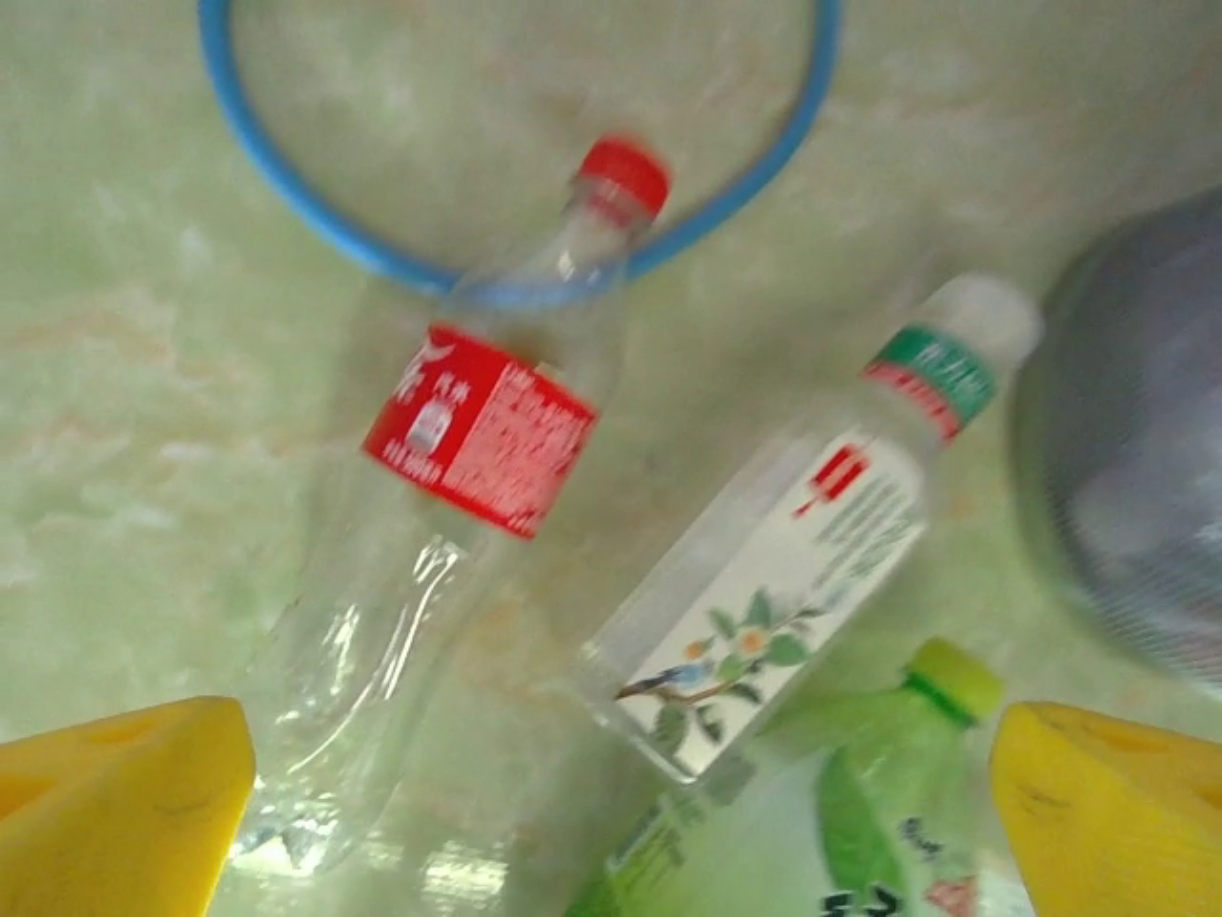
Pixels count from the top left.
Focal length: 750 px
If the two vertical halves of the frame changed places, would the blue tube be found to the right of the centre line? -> yes
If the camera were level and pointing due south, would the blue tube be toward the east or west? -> east
